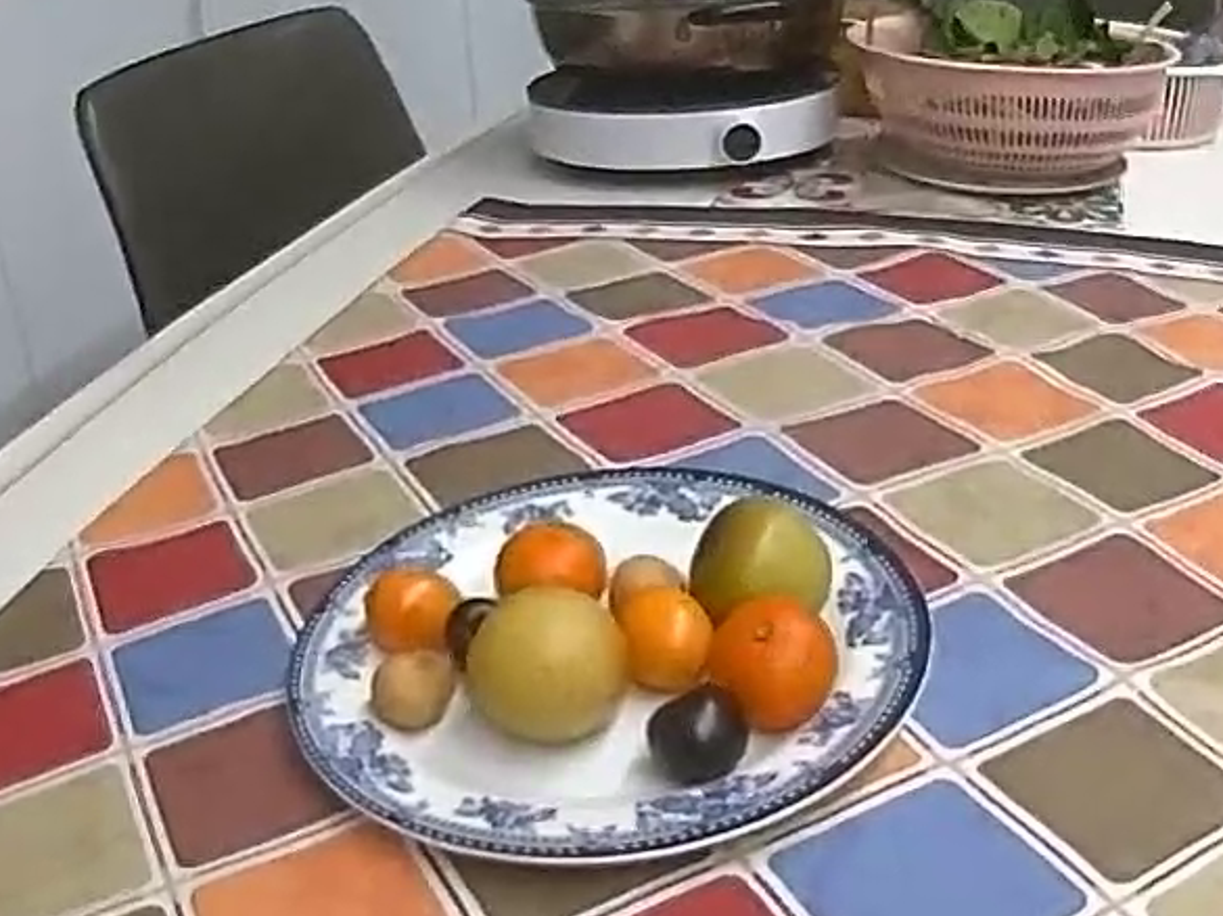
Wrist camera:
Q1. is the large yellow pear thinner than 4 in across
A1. yep

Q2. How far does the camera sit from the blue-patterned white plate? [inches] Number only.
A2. 14

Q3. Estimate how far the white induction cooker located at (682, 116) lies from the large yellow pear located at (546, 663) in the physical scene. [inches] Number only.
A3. 24

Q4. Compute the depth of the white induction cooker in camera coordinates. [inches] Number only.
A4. 34

